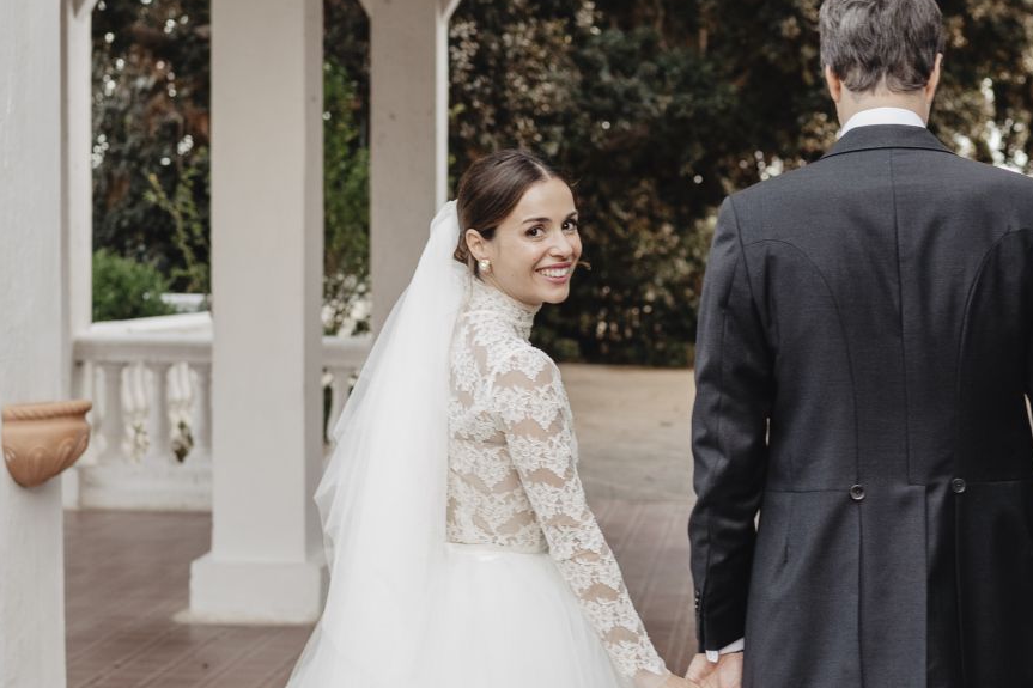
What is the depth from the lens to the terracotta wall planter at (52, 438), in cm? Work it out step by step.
Opposite edges: (1, 442), (88, 442)
True size parallel to the image plane ≈ 22.4 cm
Size in pixels = 88 - 1 = 87 px
Focal length ≈ 1950 px
Distance from the camera = focal length · true size / size in pixels = 1950 · 22.4 / 87 = 502.1 cm
